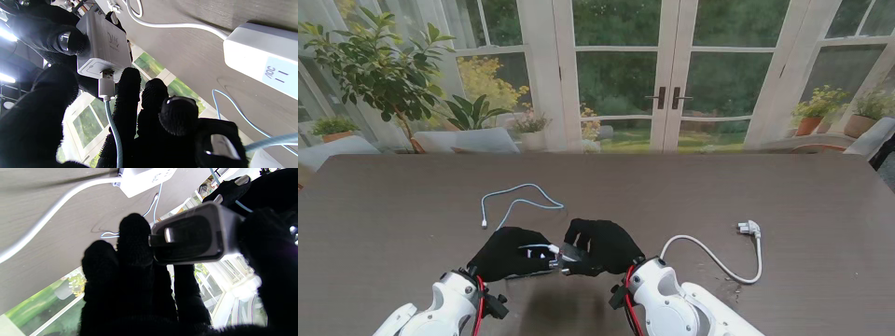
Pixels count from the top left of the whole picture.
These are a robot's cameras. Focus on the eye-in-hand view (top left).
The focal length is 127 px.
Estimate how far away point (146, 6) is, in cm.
29.8
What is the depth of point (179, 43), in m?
0.302
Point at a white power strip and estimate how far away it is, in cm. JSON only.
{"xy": [262, 63], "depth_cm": 11.6}
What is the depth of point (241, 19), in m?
0.136
